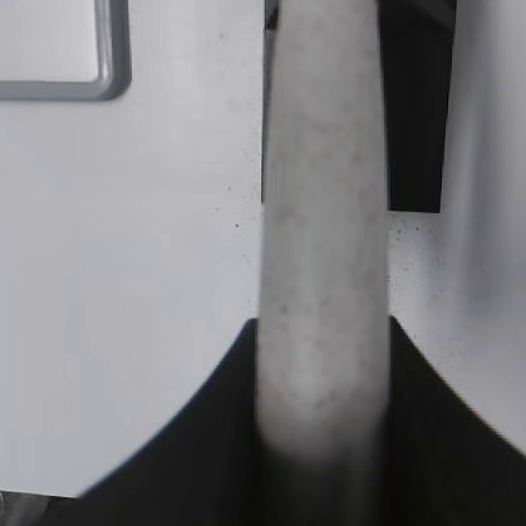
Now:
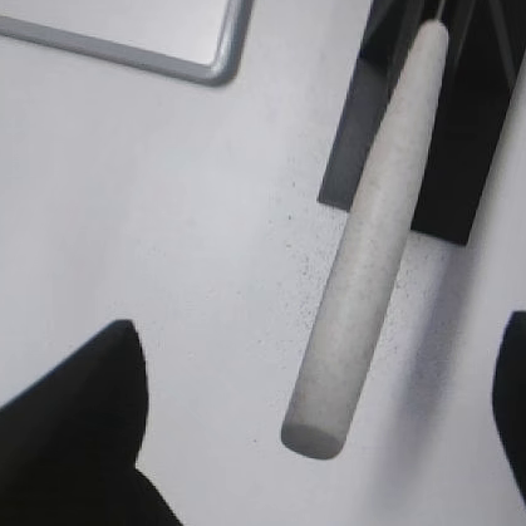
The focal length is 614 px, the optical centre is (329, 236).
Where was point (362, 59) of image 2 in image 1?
[270, 30]
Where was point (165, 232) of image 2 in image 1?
[109, 273]
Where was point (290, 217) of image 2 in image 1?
[238, 226]
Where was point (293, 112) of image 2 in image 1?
[207, 109]
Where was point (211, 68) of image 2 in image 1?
[98, 83]
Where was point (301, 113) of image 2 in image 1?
[217, 108]
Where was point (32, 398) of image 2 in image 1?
on the gripper
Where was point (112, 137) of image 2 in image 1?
[16, 185]
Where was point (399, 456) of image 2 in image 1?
hidden
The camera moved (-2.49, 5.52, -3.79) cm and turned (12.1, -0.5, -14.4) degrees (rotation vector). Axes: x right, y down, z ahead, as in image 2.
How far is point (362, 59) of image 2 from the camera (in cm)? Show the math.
Same point in image 1: (270, 30)
Lens distortion: small
Corrected for the turn = (270, 30) rotated by (-12.1, 0.5, 14.4) degrees = (313, 158)
Disparity in y = 158 − 59 = 99 px
Pixels from centre = 158 − 236 = -78 px
Depth = (focal length × move down − pixels from centre × move ahead) ÷ disparity = (614 × 5.52 − (-78) × (-3.79)) ÷ 99 = (3389.28 − 295.62) ÷ 99 = 3093.66 ÷ 99 = 31.2 cm
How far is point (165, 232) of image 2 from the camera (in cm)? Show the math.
Same point in image 1: (109, 273)
Lens distortion: small
Corrected for the turn = (109, 273) rotated by (-12.1, 0.5, 14.4) degrees = (91, 347)
Disparity in y = 347 − 232 = 115 px
Pixels from centre = 347 − 236 = 111 px
Depth = (focal length × move down − pixels from centre × move ahead) ÷ disparity = (614 × 5.52 − 111 × (-3.79)) ÷ 115 = (3389.28 − (-420.69)) ÷ 115 = 3809.97 ÷ 115 = 33.1 cm
